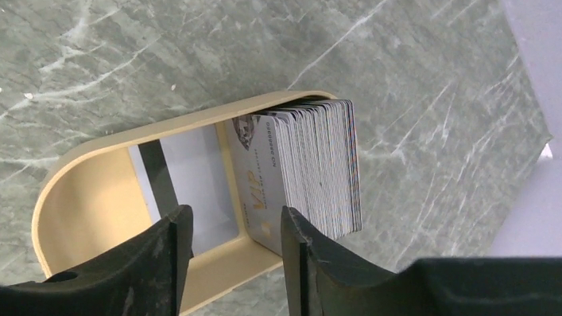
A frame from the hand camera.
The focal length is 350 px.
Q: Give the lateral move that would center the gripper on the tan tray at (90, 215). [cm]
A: Around 8.4 centimeters left.
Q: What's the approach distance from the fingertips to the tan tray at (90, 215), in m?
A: About 0.023 meters, forward only.
